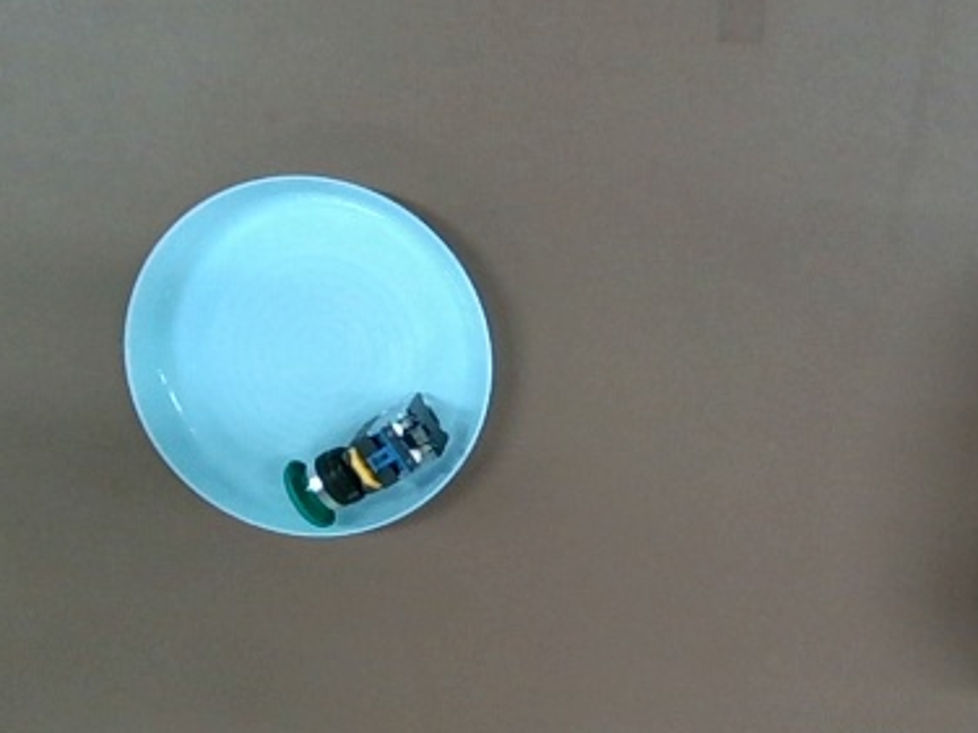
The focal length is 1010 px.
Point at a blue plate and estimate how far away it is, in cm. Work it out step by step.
Pixel: (295, 305)
Opposite edges: (176, 224), (439, 487)
Size in pixels = sqrt((439 - 176)^2 + (487 - 224)^2) = 372 px
Actual size: about 18.4 cm
Distance from the camera = focal length * actual size / size in pixels = 1010 * 18.4 / 372 = 50.0 cm
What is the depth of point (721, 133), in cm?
50.0
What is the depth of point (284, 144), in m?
0.501
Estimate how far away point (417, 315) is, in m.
0.517
